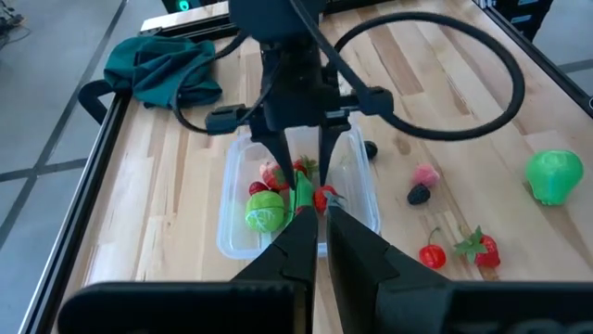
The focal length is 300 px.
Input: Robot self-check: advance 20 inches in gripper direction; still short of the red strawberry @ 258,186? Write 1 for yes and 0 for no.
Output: 0
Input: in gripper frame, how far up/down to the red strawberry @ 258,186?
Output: down 4.2 inches
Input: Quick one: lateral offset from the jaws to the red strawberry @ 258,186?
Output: left 2.6 inches
